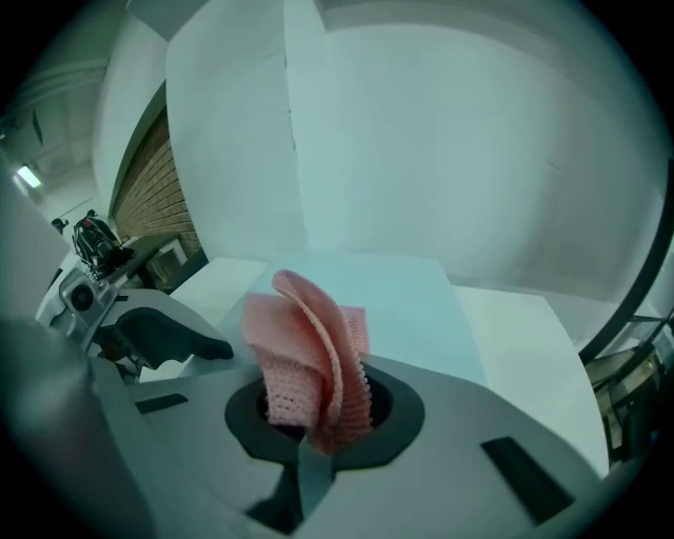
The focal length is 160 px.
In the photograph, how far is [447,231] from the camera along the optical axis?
0.358m

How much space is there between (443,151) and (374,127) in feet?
0.531

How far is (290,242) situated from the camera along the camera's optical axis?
303 millimetres

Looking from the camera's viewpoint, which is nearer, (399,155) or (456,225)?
(399,155)

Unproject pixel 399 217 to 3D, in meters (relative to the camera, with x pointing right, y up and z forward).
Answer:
(0.160, 0.133, 0.380)

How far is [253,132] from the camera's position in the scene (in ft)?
0.638

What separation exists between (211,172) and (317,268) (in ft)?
1.067

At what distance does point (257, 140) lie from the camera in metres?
0.202

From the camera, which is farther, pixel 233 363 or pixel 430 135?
pixel 430 135

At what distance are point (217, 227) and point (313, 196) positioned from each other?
27.5cm

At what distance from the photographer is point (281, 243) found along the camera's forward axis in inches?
12.22

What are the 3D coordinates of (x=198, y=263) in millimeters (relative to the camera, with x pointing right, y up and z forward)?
(-478, 20, 449)

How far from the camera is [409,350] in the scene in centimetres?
11.6

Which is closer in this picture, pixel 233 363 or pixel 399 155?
pixel 233 363

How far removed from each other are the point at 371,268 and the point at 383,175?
26.2 centimetres

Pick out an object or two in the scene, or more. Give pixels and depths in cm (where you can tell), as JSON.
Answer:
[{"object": "cloth", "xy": [311, 358]}, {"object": "sheet", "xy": [390, 295], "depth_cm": 16.7}]

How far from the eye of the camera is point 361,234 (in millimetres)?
402

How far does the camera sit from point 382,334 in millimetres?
131
